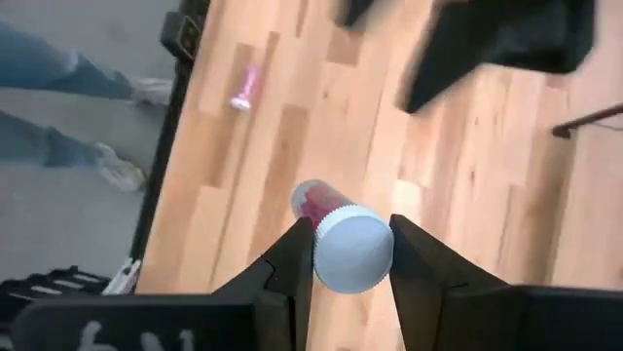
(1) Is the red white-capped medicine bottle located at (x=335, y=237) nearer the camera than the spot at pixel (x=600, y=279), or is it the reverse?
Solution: red white-capped medicine bottle located at (x=335, y=237)
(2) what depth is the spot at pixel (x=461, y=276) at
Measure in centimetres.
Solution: 6.5
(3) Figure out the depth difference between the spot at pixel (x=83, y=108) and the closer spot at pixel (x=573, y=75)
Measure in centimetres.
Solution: 86.4
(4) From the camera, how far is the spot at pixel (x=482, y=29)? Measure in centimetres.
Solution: 15.1
